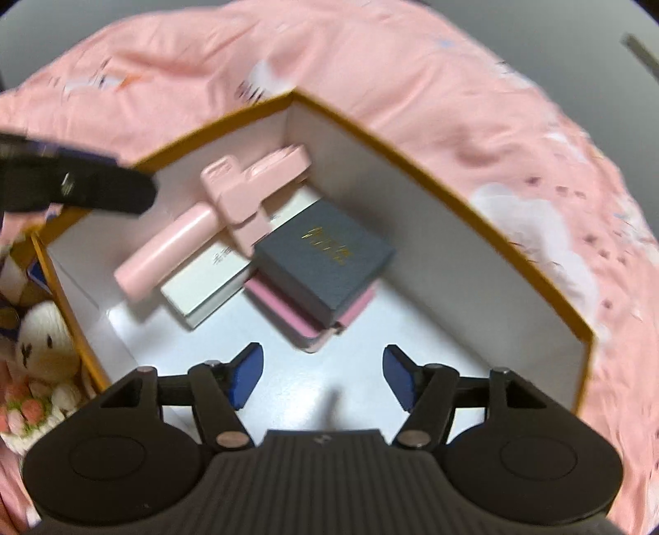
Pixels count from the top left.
Point (233,101) has a depth from the camera of 0.314 m.
Point (310,42) sits 0.304 m from the camera.
From the look of it, point (553,299) is 0.180 m from the camera.
The estimated depth of point (231,447) from the camera is 0.052 m.
The distance from the camera to point (337,247) is 0.228 m.
Of point (487,364) and point (178,300), the one nearer the lens is point (178,300).
Measured point to point, point (310,42) and point (178,300) are 0.337 m apart.
